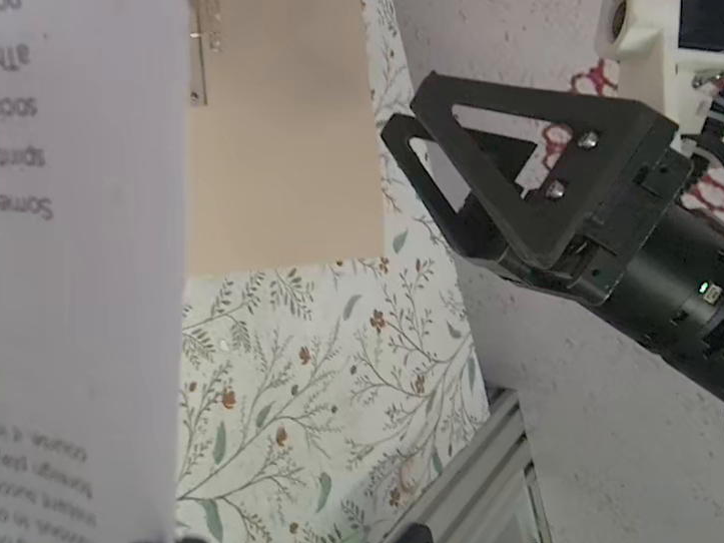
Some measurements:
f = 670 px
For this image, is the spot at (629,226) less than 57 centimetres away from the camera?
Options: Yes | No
Yes
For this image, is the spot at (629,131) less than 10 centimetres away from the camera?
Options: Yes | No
No
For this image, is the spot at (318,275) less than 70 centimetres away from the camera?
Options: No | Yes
Yes
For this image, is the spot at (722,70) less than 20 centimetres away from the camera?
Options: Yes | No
No
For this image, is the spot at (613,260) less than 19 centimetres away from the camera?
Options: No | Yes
No
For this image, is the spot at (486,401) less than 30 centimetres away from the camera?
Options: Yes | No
No
